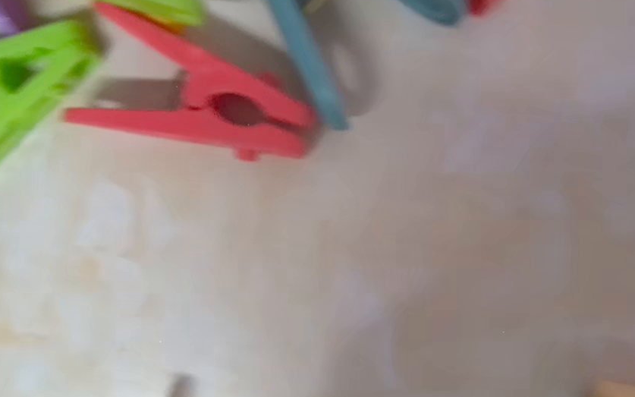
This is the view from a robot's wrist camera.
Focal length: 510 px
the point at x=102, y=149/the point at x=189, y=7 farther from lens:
the point at x=102, y=149
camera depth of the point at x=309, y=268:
12 cm
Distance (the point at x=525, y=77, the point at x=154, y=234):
9 cm
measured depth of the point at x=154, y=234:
12 cm
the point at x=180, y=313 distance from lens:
12 cm
